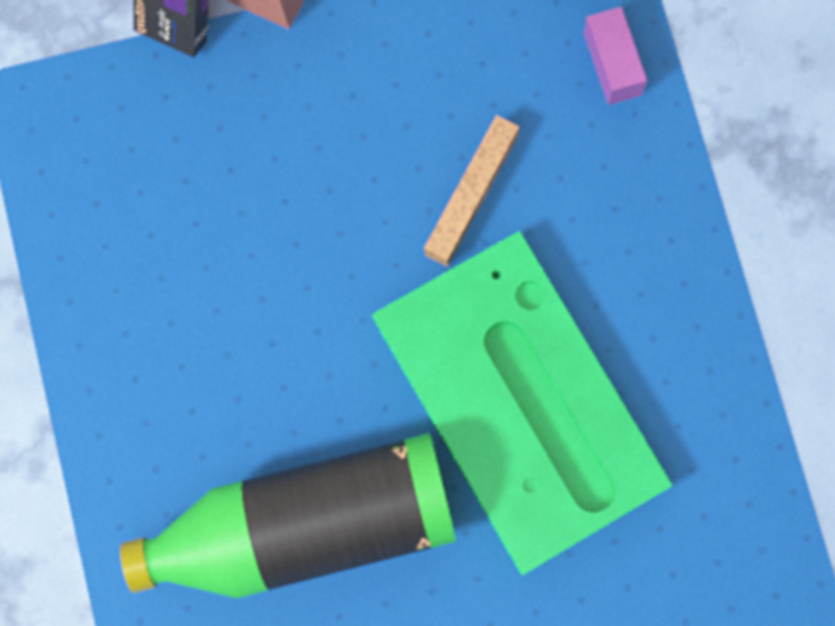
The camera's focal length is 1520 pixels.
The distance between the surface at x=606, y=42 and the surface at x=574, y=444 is 251 mm.
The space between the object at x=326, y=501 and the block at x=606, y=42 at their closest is 242 mm.
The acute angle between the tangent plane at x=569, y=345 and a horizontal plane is 0°.
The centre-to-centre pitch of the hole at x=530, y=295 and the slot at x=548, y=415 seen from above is 75 mm.
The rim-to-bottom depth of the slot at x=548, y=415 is 14 mm.
